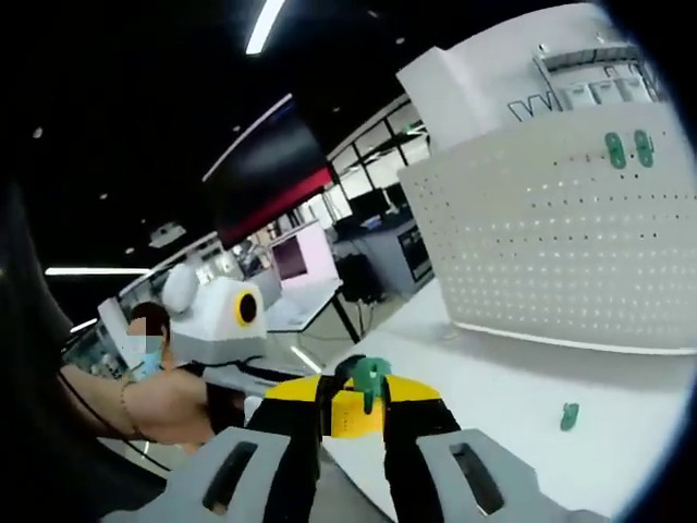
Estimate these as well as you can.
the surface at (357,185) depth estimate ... 500 centimeters
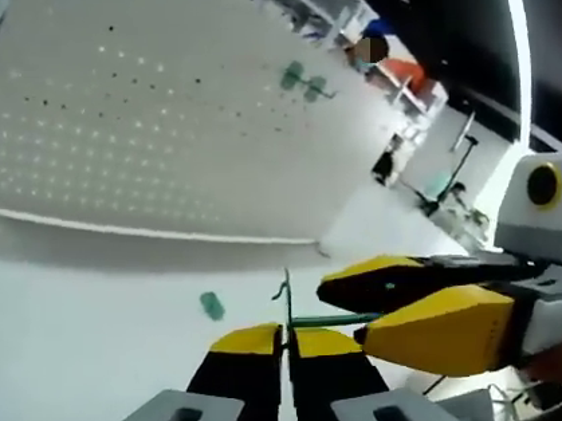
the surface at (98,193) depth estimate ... 34 centimeters
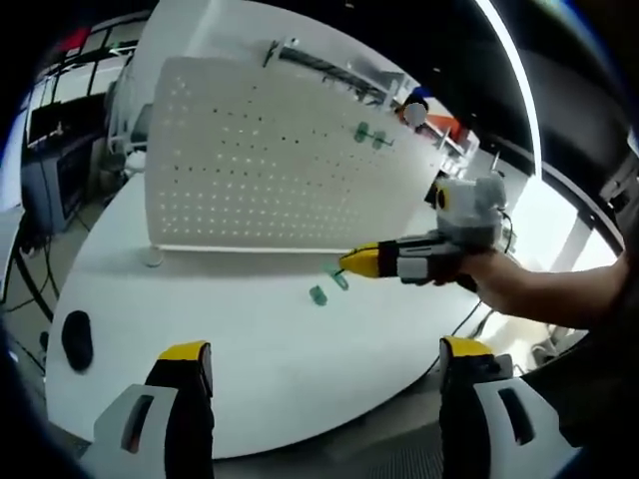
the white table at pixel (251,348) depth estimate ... 28 centimeters
